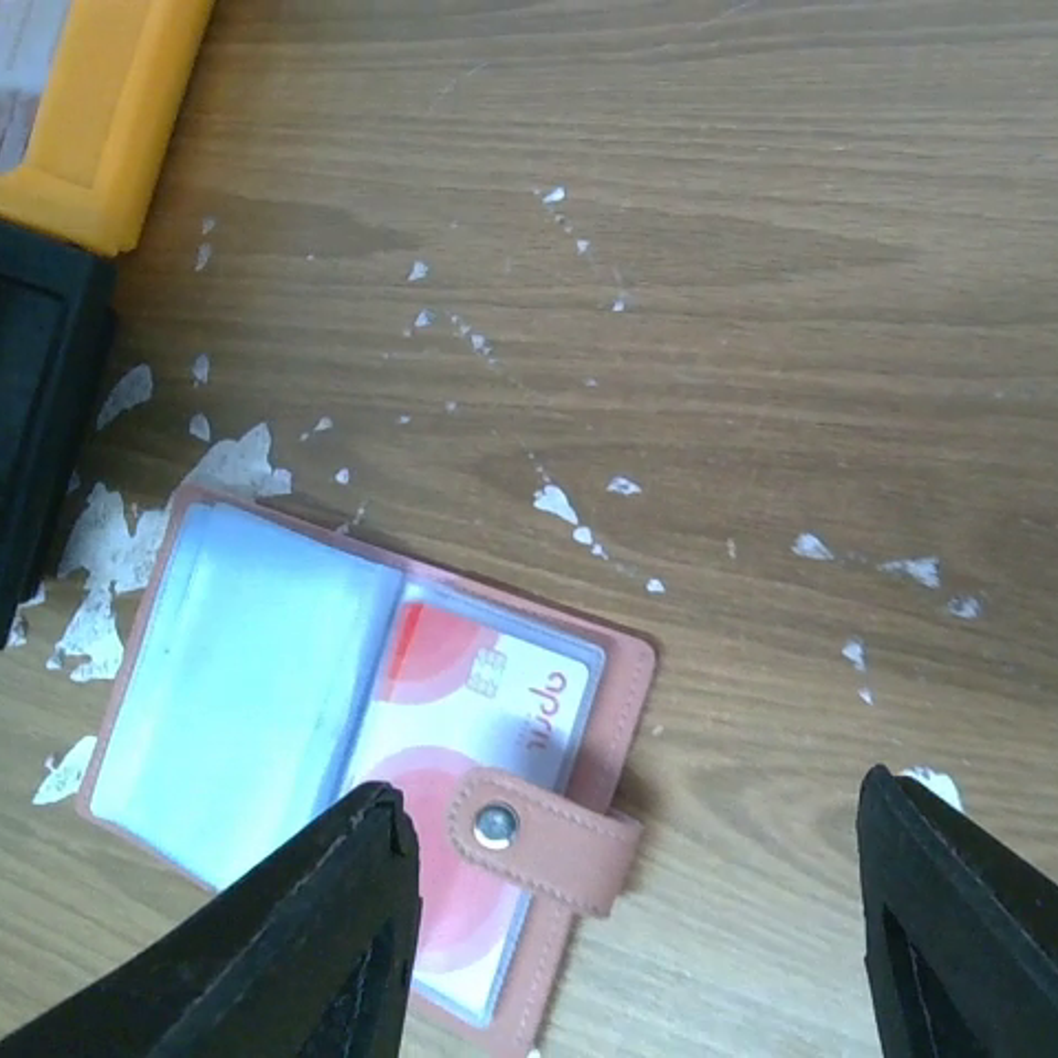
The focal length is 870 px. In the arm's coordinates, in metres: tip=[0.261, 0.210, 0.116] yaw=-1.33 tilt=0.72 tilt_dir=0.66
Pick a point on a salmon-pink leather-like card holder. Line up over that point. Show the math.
Salmon-pink leather-like card holder: at (309, 662)
Spot straight below the gripper: (797, 759)
Error right in the image ≈ -0.126 m
Error up in the image ≈ 0.024 m
Image right, in the arm's axes = (cos(yaw), sin(yaw)) = (cos(-1.33), sin(-1.33)) = (0.238, -0.971)
Image up, in the arm's axes = (-sin(yaw), cos(yaw)) = (0.971, 0.238)
Move = error right × image right + error up × image up = -0.126 × (0.238, -0.971) + 0.024 × (0.971, 0.238) = (-0.007, 0.128) m
New position = tip + move = (0.261, 0.210) + (-0.007, 0.128) = (0.254, 0.338) m
Distance to move = √((-0.007)² + 0.128²) = 0.128 m
Lined up to begin with (within 0.02 m)? 0.128 ≥ 0.02, so no
